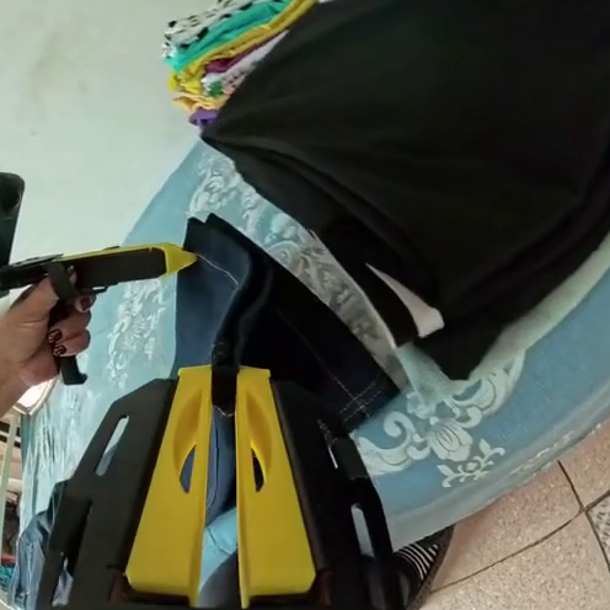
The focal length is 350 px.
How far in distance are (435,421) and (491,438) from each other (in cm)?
5.7

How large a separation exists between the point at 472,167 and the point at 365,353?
0.591 feet

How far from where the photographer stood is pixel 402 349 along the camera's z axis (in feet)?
0.89

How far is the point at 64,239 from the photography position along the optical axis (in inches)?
44.05

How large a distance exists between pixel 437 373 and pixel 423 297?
6.9cm

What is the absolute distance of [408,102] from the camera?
0.28 metres

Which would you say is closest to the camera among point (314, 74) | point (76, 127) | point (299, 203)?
point (299, 203)

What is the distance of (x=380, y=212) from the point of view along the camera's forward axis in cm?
22.3

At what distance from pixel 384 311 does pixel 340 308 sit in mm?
160

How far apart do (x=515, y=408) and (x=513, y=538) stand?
2.177ft

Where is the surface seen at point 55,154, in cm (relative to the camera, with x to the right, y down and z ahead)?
(-79.2, -56.2, 93.2)

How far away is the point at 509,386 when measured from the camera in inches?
10.59

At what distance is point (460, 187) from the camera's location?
0.23 metres

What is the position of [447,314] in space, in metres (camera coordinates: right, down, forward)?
(0.094, 0.003, 0.225)

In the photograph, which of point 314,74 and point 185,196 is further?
point 185,196

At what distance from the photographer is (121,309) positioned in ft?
3.11

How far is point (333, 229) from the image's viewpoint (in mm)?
251

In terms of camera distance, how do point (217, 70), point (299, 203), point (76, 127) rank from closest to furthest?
point (299, 203), point (217, 70), point (76, 127)

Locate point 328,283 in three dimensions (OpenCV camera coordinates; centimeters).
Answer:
(3.0, -2.7, 43.2)

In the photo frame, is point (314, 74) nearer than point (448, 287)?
No

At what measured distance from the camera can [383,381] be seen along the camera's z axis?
0.30 m

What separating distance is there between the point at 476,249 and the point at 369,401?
16.1cm
